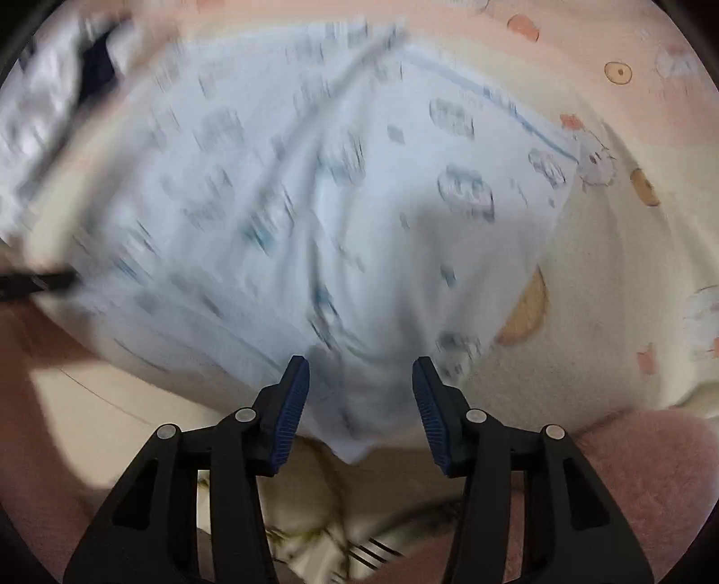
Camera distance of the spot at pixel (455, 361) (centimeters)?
13.9 cm
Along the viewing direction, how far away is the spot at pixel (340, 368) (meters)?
0.139 m
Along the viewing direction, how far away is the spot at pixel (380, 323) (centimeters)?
13.8 cm
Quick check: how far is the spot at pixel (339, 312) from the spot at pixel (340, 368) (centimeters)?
2.9 cm
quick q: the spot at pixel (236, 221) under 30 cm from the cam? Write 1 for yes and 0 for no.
1
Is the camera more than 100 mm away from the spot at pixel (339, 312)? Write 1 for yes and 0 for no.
1
